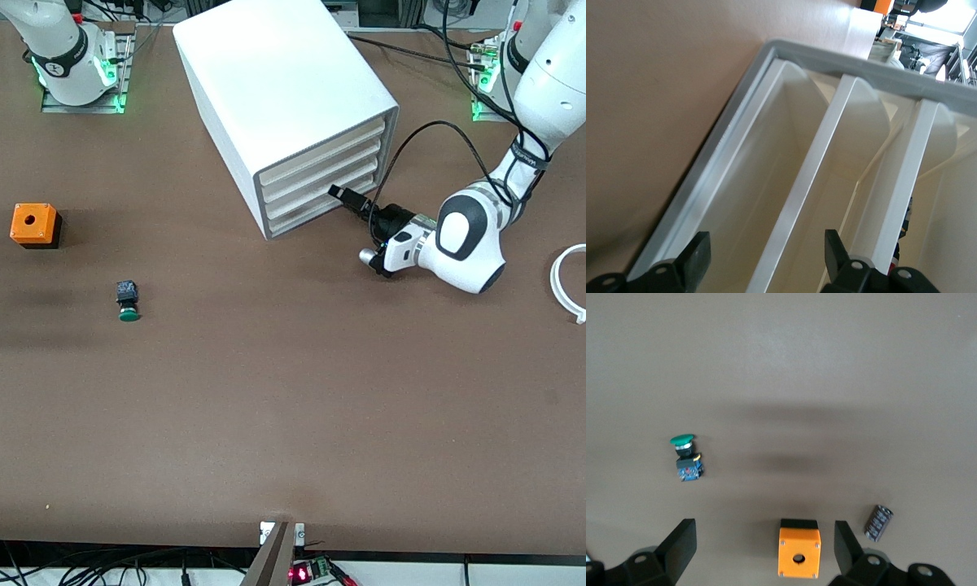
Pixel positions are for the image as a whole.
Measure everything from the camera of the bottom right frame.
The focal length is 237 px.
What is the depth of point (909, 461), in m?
0.42
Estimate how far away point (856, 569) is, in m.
0.10
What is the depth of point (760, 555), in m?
0.49
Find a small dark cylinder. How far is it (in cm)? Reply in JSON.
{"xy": [878, 522], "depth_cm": 43.4}
